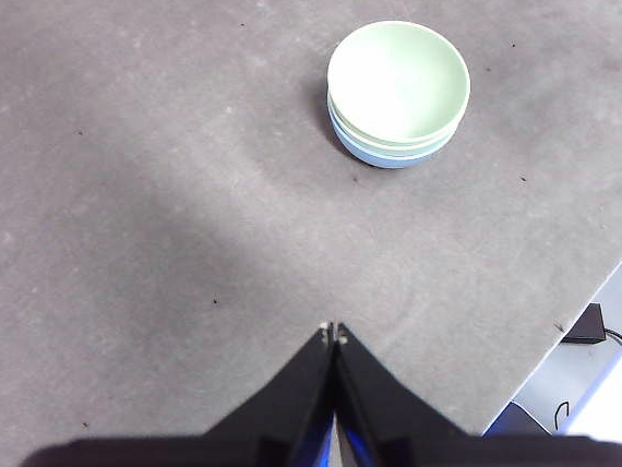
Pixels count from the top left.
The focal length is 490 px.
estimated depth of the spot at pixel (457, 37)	61.5 cm
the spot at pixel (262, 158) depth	53.7 cm
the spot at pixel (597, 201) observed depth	52.5 cm
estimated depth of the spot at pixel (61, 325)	46.5 cm
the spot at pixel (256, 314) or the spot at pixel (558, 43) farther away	the spot at pixel (558, 43)
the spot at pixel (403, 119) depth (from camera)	53.6 cm
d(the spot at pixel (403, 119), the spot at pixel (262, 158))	15.8 cm
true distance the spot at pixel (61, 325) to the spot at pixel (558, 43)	64.5 cm
